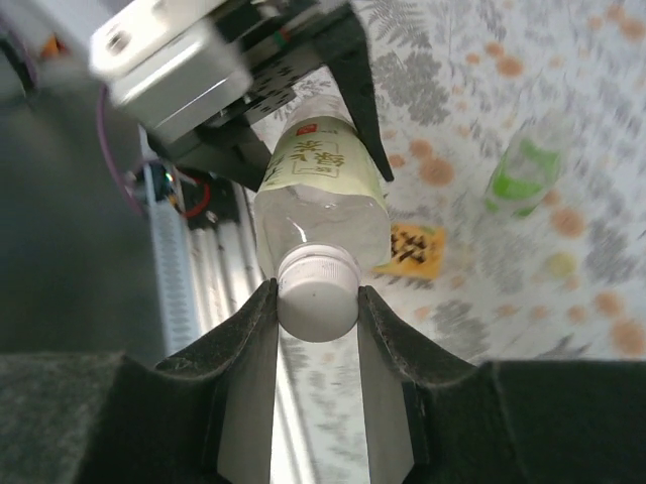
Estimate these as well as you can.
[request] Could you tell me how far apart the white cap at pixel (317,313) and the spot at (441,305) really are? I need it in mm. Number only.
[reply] 385
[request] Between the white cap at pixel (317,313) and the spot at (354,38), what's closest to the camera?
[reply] white cap at pixel (317,313)
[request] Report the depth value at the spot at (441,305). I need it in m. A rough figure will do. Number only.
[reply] 0.47
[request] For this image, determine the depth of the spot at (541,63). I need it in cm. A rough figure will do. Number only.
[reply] 59
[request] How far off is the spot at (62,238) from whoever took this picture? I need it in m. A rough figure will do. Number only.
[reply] 0.54
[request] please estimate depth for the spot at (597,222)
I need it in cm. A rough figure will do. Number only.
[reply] 49
